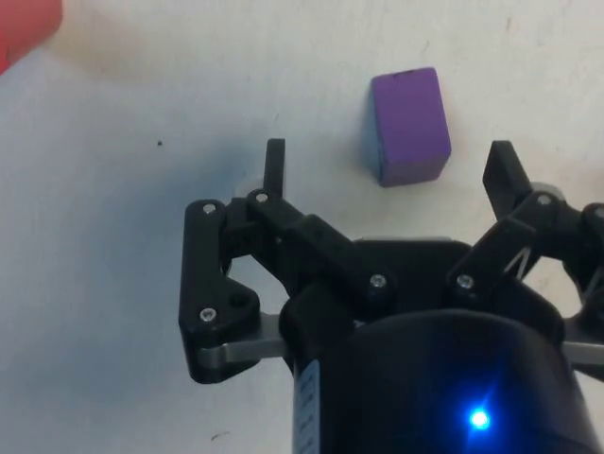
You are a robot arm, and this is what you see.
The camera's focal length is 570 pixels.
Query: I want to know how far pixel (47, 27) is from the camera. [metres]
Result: 0.239 m
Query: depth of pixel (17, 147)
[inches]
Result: 10.9 in
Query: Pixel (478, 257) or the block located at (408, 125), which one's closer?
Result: Pixel (478, 257)
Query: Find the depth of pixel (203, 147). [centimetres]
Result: 27.8 cm
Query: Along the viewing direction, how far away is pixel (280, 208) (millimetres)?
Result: 172 mm
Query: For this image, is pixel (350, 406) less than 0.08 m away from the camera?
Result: No
